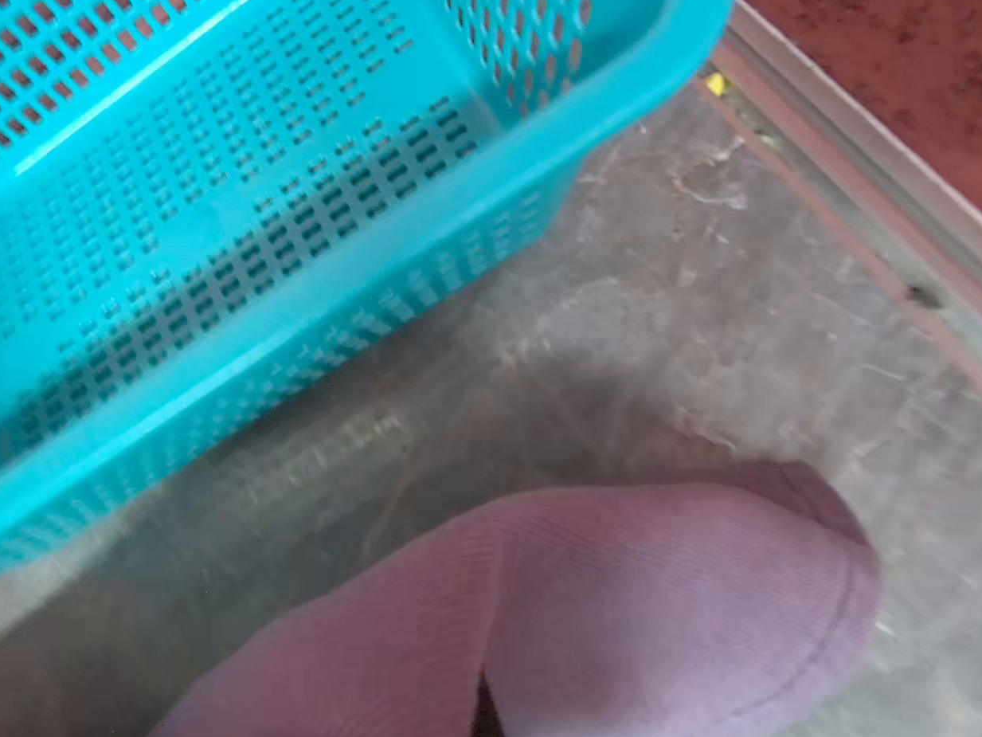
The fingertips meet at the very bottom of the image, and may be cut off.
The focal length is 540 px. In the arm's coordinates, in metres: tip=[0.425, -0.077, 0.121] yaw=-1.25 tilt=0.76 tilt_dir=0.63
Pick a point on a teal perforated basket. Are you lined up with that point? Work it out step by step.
Teal perforated basket: at (84, 177)
Spot straight below the gripper: (517, 626)
Gap right in the image ~ -0.229 m
Gap up in the image ~ 0.206 m
Image right, in the arm's axes = (cos(yaw), sin(yaw)) = (cos(-1.25), sin(-1.25)) = (0.315, -0.949)
Image up, in the arm's axes = (-sin(yaw), cos(yaw)) = (0.949, 0.315)
Move = gap right * image right + gap up * image up = -0.229 * (0.315, -0.949) + 0.206 * (0.949, 0.315) = (0.123, 0.282) m
New position = tip + move = (0.425, -0.077) + (0.123, 0.282) = (0.548, 0.205) m
Length of the move = sqrt(0.123**2 + 0.282**2) = 0.308 m
Lined up (within 0.02 m)? 0.308 >= 0.02, so no
